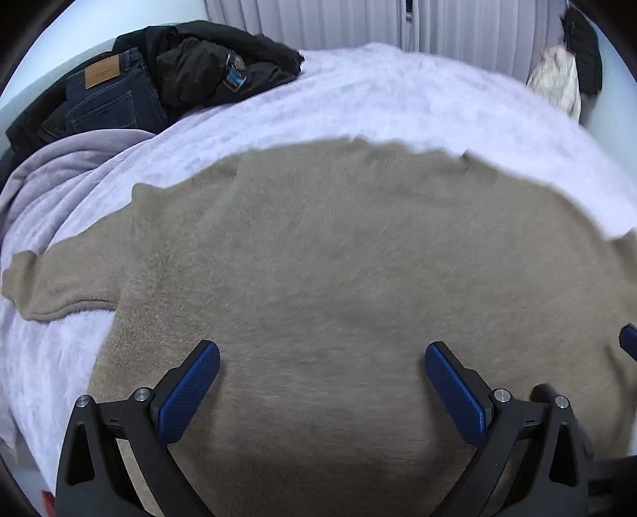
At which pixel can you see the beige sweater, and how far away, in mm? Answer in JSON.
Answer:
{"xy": [339, 247], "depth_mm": 151}

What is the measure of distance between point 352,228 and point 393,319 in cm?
6.6

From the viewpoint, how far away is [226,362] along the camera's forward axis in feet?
0.38

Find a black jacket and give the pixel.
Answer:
(223,60)

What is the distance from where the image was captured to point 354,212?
0.541 feet

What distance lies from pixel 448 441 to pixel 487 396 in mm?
39

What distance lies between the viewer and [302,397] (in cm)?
10.0

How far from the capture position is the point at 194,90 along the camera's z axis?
35.0cm

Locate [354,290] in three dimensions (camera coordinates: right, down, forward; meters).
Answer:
(0.019, 0.010, 0.136)

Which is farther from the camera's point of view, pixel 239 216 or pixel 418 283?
pixel 239 216

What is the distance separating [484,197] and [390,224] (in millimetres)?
98

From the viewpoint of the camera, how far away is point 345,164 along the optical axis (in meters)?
0.20

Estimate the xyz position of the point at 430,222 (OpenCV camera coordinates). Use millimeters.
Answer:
(77, -35, 156)

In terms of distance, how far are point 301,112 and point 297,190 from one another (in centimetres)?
20.3

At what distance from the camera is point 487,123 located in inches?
10.59

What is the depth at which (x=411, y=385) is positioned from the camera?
9.9 cm

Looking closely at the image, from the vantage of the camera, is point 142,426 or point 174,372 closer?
point 142,426

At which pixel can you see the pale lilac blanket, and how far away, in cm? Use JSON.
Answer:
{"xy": [398, 92], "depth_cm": 33.0}

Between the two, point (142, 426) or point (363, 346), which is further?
point (363, 346)

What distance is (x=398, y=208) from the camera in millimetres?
164
